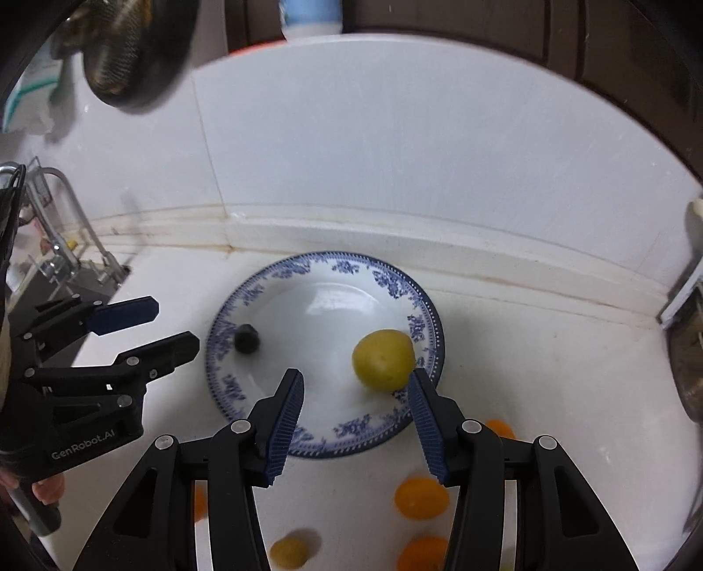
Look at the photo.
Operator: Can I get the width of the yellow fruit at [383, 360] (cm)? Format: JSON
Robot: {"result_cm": 4.6}
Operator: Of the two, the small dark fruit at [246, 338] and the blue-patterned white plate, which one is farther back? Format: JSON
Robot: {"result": "blue-patterned white plate"}
